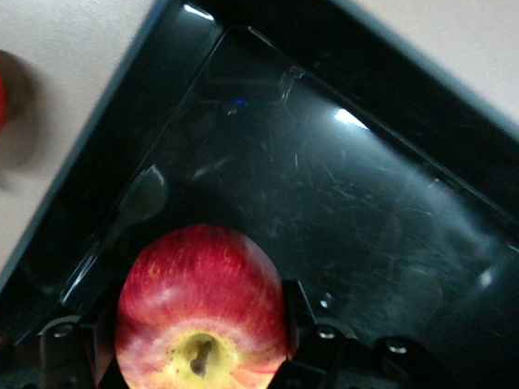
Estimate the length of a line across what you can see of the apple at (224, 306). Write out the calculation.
Physical size: about 6.2 cm
Opposite edges: (117, 306), (284, 306)
Apparent size = 284 - 117 = 167 px
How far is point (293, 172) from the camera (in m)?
0.218
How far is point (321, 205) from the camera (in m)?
0.222
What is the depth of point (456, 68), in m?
0.200
